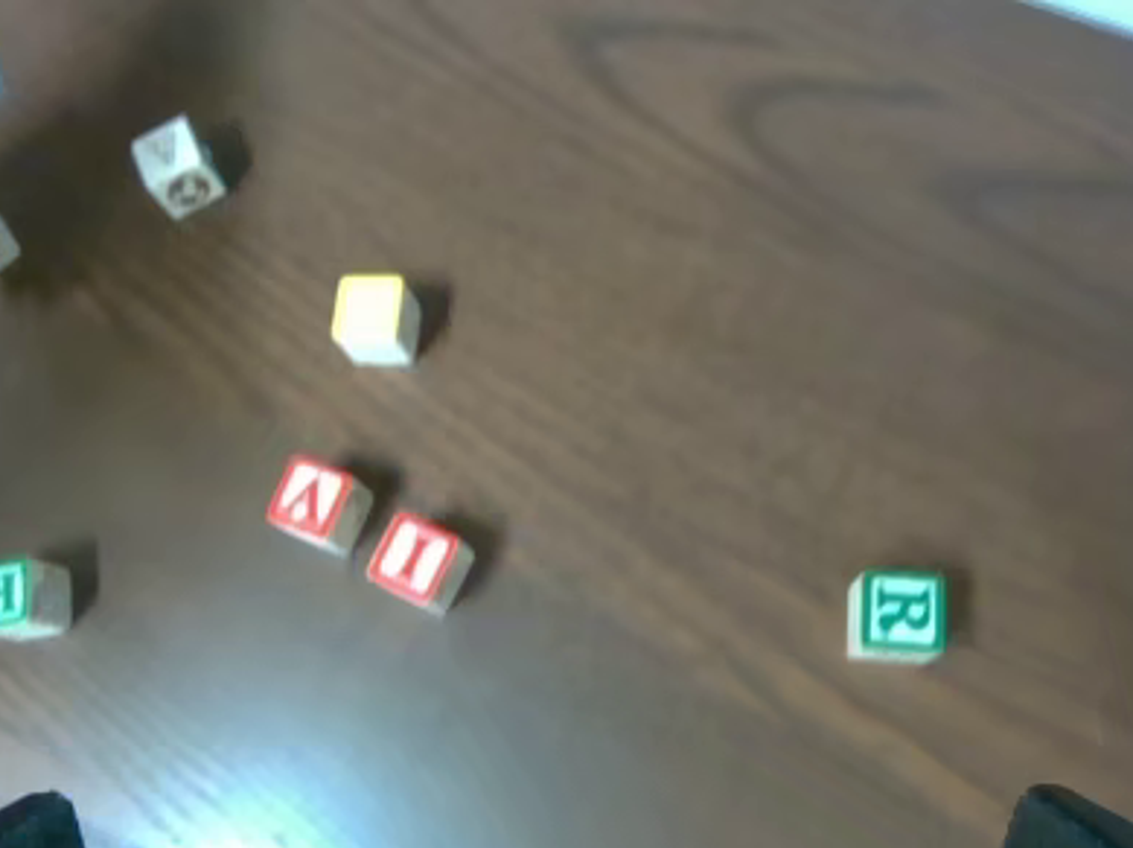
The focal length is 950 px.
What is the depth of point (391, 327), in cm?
41.4
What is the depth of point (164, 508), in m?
0.447
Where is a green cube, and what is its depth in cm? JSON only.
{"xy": [18, 587], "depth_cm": 41.6}
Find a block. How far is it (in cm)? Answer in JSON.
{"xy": [898, 595], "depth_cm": 35.1}
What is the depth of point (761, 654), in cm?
38.3
